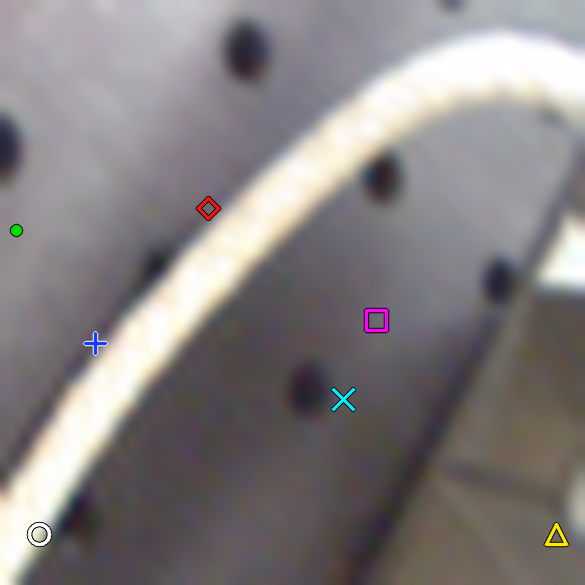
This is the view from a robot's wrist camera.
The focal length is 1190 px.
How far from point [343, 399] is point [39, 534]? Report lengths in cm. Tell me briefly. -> 4.6 cm or so.
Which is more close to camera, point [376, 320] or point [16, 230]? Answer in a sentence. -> Pretty sure it's point [16, 230].
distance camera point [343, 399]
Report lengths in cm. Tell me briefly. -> Looks like 15.8 cm.
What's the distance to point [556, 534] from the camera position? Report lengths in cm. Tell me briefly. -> 14.8 cm or so.
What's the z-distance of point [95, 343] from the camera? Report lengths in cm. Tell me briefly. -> Depth: 13.9 cm.
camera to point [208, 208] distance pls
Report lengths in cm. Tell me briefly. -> Approximately 14.6 cm.
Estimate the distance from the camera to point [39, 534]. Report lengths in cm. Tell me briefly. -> Depth: 12.9 cm.
